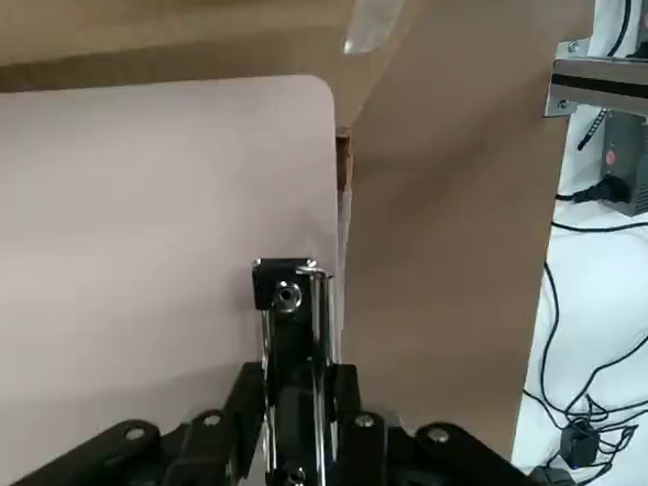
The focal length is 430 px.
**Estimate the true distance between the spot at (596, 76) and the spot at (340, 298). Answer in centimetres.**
39.7

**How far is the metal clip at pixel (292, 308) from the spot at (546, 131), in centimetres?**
46.7

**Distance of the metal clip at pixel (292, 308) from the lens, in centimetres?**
13.6

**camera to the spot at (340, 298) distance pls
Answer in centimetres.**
15.1

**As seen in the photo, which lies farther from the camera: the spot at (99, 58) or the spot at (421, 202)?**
spot at (421, 202)

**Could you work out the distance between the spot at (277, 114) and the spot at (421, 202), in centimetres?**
37.9

